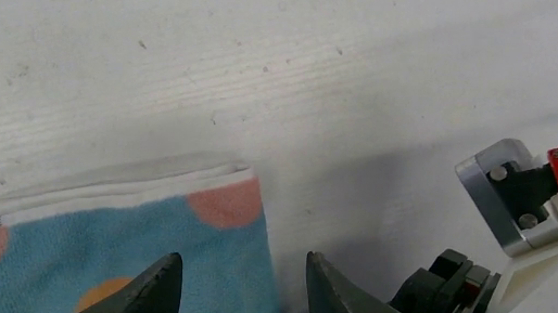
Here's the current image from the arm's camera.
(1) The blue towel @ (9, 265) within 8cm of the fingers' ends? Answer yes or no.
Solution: No
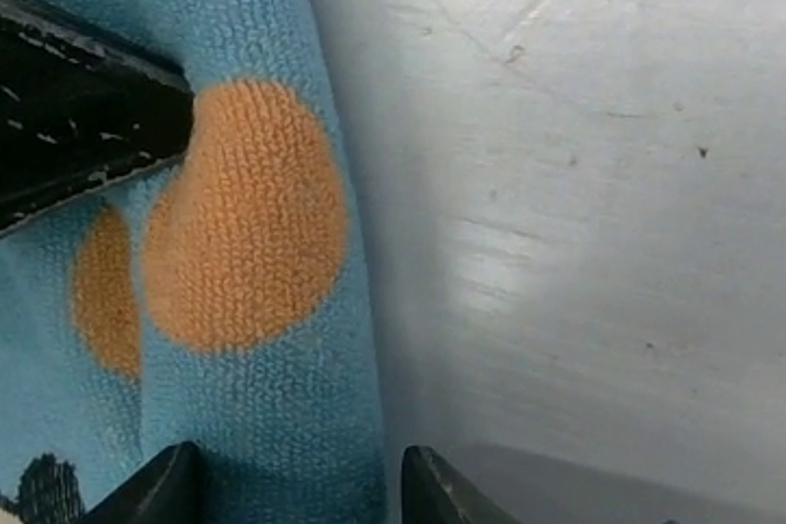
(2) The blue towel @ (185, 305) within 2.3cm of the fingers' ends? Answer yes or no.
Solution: No
